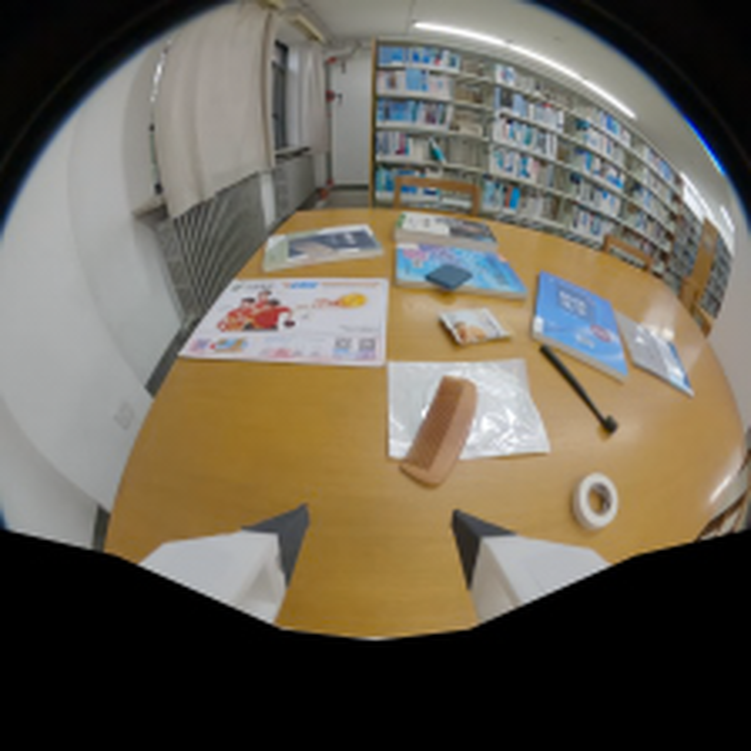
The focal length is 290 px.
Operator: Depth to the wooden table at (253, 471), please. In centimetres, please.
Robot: 26.6 centimetres or so.
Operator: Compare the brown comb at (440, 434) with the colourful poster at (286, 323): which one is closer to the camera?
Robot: The brown comb is nearer.
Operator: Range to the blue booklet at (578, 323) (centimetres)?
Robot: That's 43.7 centimetres.
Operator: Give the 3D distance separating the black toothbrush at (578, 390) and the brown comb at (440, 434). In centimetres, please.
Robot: roughly 22.4 centimetres
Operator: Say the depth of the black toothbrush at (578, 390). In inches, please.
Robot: 13.3 inches from the camera.
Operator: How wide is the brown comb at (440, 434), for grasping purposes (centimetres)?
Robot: Roughly 4.6 centimetres.
